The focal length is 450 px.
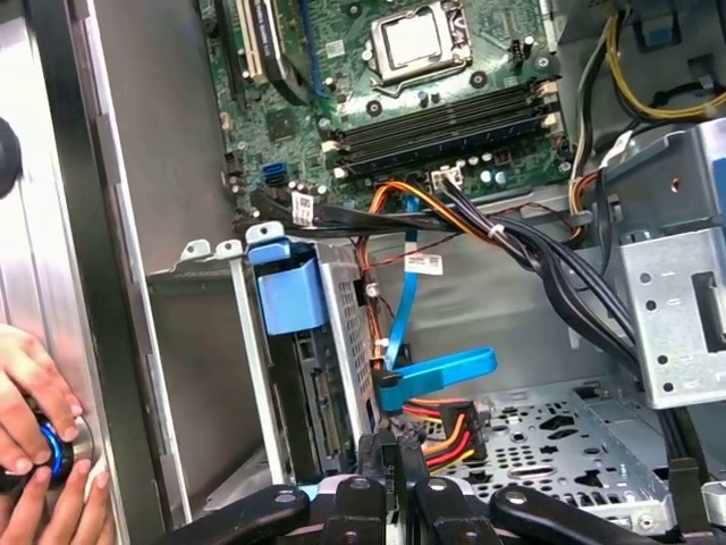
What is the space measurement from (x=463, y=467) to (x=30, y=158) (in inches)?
17.63

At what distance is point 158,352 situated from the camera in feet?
0.64

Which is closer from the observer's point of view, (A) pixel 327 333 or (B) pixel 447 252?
(A) pixel 327 333

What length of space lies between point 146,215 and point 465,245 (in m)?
0.21

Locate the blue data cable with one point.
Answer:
(437, 376)

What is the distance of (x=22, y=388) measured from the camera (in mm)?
370

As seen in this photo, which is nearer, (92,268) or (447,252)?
(92,268)

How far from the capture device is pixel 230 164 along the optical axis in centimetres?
34.1

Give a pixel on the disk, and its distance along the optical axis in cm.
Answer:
(315, 387), 19.8 cm

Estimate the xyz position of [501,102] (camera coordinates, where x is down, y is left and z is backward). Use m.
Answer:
(-0.119, -0.095, -0.303)

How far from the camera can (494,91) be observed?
31.0 cm

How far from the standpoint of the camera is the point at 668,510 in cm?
15.6

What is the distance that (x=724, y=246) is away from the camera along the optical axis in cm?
15.6

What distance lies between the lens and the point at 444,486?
4.43 inches

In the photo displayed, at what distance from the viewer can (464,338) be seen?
33.5 cm

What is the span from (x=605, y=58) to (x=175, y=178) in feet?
0.96

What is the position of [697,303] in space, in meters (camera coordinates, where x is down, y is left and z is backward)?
(0.009, -0.120, -0.158)

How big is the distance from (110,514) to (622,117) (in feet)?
1.70
